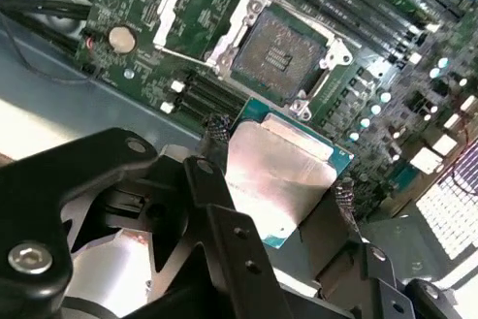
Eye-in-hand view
Jaw opening for the chip? Round it. Use a full sentence. The breadth of the chip is about 6 centimetres.
What's the distance between the motherboard at (365, 57) and the chip at (278, 57)? Round it. Use a full sentence. The chip at (278, 57) lies at a distance from the motherboard at (365, 57) of about 7 centimetres.
Camera-to-motherboard range? Round it. Use a full sentence. In camera coordinates, the motherboard has a depth of 31 centimetres.
